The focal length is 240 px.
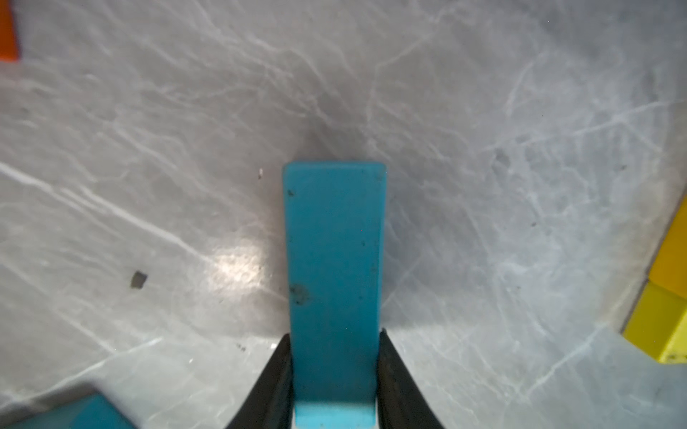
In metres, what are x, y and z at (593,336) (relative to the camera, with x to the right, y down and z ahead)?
(0.120, 0.055, 0.112)

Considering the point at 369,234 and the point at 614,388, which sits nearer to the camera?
the point at 369,234

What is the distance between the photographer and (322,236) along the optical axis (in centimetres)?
7.1

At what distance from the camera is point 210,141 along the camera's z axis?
78 millimetres

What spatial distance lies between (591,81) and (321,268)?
10.4cm

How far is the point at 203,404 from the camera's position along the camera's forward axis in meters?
0.111

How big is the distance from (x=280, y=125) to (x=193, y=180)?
0.034 meters

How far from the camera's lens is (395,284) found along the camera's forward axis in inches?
3.84

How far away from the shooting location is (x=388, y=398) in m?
0.072

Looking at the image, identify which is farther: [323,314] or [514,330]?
[514,330]

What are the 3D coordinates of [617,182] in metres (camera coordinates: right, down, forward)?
(0.105, -0.009, 0.089)

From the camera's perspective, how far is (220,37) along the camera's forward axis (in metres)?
0.069

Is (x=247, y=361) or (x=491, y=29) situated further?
(x=247, y=361)

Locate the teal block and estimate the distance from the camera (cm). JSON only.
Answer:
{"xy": [334, 260], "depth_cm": 7.2}

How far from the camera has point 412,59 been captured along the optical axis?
2.90 inches

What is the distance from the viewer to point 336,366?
82mm

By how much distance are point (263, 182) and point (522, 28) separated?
92 millimetres

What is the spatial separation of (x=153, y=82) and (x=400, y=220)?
8.9cm
